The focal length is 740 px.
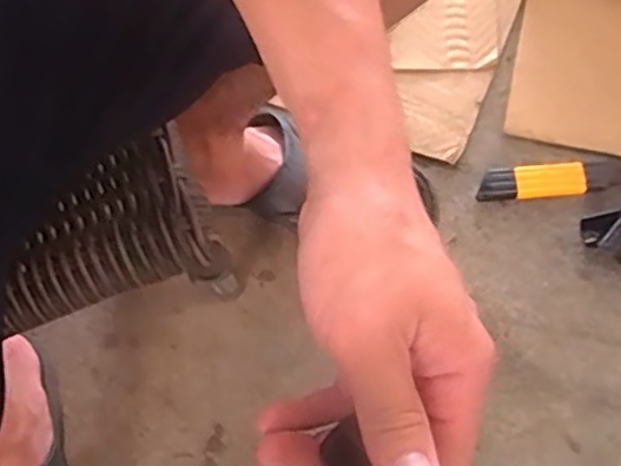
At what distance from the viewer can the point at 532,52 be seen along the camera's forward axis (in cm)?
77.1

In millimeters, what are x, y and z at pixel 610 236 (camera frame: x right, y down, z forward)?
(284, 3, 674)

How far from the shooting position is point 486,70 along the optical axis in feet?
2.470

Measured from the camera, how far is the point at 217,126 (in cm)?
60.7

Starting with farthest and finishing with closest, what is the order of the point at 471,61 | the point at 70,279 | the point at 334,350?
the point at 471,61
the point at 70,279
the point at 334,350

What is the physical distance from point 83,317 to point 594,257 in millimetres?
491

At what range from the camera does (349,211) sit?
281mm

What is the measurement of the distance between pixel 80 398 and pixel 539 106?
1.732ft

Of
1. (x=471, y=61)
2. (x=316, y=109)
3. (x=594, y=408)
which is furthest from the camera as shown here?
(x=471, y=61)

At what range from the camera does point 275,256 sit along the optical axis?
715 millimetres

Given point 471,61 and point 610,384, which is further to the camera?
point 471,61

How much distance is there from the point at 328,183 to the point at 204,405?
1.412 ft

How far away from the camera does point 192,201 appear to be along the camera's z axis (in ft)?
1.705

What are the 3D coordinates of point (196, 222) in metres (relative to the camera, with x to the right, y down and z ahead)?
(-0.077, -0.007, 0.511)

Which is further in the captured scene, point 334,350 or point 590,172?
point 590,172

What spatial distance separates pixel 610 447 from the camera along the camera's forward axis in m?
0.636

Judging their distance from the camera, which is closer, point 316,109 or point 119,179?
point 316,109

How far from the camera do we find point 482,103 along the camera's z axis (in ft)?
2.436

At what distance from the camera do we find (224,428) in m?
0.666

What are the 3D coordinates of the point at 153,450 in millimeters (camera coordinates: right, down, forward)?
(-139, 194, 662)

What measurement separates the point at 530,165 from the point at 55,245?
0.441 meters

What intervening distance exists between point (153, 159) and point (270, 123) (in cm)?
19.1

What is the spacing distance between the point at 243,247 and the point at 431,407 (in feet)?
1.500
